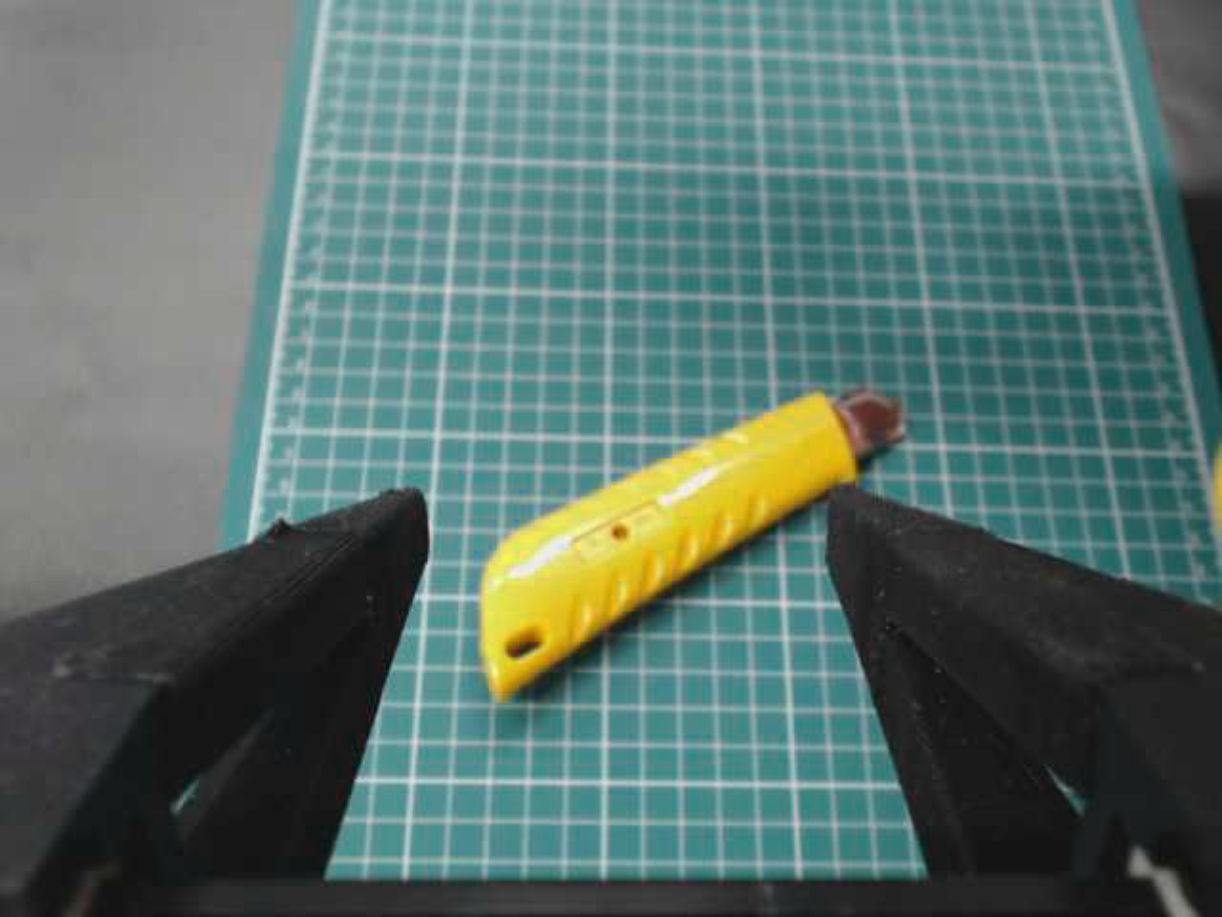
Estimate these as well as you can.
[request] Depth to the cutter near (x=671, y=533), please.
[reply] ~32.3 cm.
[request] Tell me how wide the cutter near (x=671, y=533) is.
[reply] ~3.0 cm.
